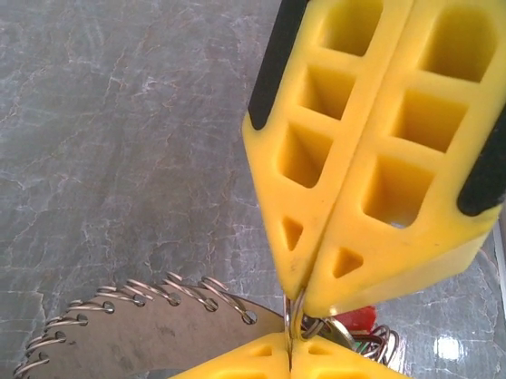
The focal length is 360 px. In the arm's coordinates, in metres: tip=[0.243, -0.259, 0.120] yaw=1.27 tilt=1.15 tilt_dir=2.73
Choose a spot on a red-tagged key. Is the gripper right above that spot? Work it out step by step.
Red-tagged key: pixel (361, 317)
Spot straight below the gripper: (290, 350)
Gap right in the image: about 0.021 m
Gap up in the image: about 0.012 m
Image right, in the arm's axes = (cos(yaw), sin(yaw)) = (cos(1.27), sin(1.27)) = (0.296, 0.955)
Image up, in the arm's axes = (-sin(yaw), cos(yaw)) = (-0.955, 0.296)
Move = gap right * image right + gap up * image up = 0.021 * (0.296, 0.955) + 0.012 * (-0.955, 0.296) = (-0.005, 0.024) m
Target = tip + move = (0.243, -0.259) + (-0.005, 0.024) = (0.238, -0.235) m
Distance to move = sqrt((-0.005)^2 + 0.024^2) = 0.025 m
Lined up (within 0.02 m)? 0.025 >= 0.02, so no
